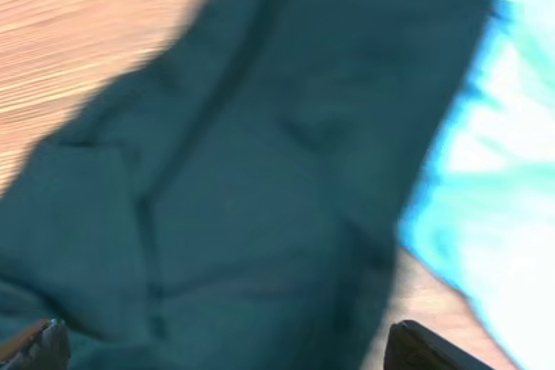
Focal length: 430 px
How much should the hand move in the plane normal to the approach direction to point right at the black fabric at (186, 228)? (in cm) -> 3.2 centimeters to the left, 10.0 centimeters down
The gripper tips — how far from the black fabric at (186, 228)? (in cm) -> 24.4 centimeters
